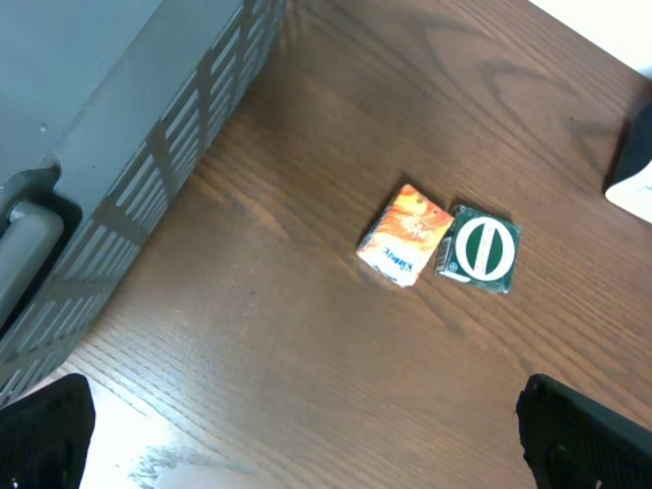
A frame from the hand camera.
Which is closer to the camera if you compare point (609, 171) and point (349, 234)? Point (349, 234).
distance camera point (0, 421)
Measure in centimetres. 7.1 centimeters.
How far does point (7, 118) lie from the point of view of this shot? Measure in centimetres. 34.3 centimeters.
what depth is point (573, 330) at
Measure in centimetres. 43.3 centimeters.
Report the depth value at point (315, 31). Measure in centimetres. 41.6 centimeters.
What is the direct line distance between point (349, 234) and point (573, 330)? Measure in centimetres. 23.8 centimeters.
